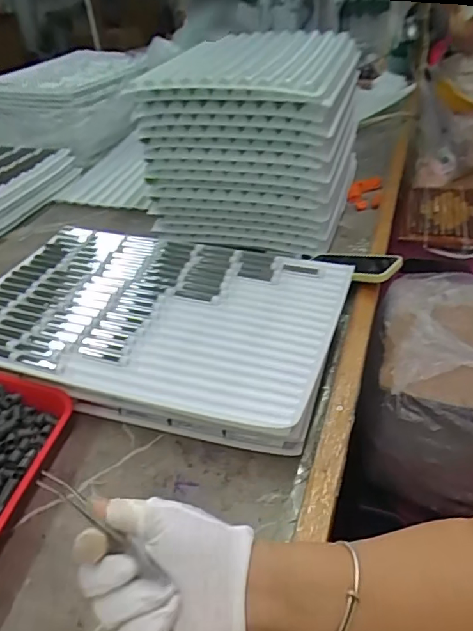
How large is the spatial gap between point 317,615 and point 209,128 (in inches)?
26.28

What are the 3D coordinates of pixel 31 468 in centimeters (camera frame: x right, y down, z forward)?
(-20.6, 15.4, 49.3)

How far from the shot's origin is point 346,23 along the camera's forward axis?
1.641 metres

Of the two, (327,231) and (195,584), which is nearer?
(195,584)

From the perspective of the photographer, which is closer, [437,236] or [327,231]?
[327,231]

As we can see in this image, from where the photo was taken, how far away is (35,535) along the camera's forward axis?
18.60 inches

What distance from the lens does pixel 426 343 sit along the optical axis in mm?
953

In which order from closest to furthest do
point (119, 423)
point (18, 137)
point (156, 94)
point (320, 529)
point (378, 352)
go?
1. point (320, 529)
2. point (119, 423)
3. point (156, 94)
4. point (378, 352)
5. point (18, 137)

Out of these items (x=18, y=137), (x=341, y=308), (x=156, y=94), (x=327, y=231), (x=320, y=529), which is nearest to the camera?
(x=320, y=529)

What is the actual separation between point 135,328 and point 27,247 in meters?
0.462

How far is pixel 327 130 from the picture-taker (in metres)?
0.712

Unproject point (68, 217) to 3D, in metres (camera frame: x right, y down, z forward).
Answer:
(-0.367, -0.215, 1.070)

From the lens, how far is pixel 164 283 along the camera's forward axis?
2.267ft

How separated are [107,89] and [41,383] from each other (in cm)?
98.6

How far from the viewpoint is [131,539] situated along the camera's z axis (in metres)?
0.311

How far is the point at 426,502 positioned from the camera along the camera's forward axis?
1.055 meters

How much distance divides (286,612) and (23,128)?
4.011 ft

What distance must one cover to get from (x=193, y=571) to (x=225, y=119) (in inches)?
25.09

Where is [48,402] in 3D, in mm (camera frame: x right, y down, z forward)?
(-219, 102, 572)

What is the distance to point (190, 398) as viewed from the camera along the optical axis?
20.31 inches

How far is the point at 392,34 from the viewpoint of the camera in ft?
6.075

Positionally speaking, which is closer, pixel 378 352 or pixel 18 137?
pixel 378 352

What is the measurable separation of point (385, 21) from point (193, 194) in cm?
147.0
